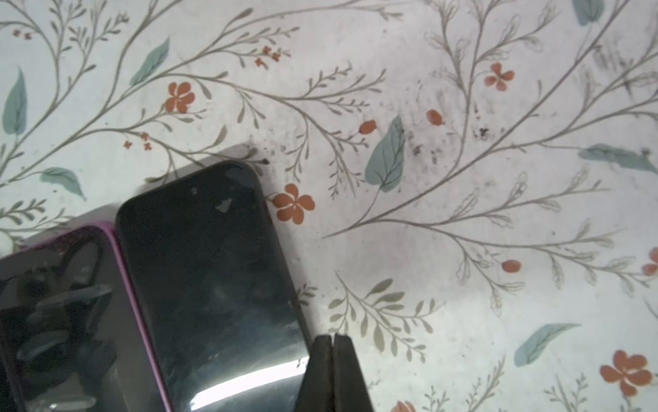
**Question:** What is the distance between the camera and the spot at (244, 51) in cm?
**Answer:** roughly 13.9 centimetres

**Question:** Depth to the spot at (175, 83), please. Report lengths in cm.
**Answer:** roughly 14.3 centimetres

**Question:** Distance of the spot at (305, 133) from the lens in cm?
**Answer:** roughly 13.8 centimetres

